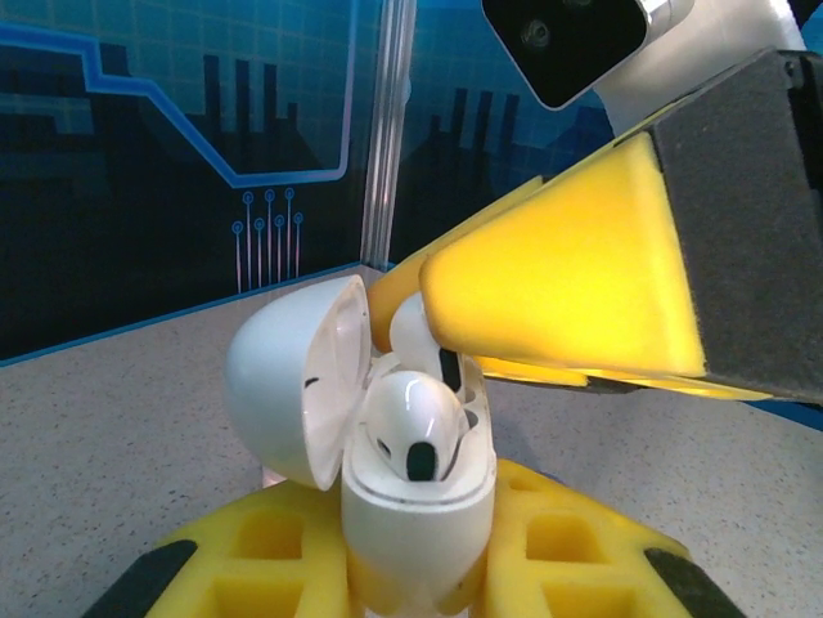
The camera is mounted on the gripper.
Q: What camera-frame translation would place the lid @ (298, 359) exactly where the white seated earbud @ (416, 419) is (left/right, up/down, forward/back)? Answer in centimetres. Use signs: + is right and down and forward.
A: [+1.4, +0.7, +0.0]
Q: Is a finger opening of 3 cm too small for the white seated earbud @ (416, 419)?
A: No
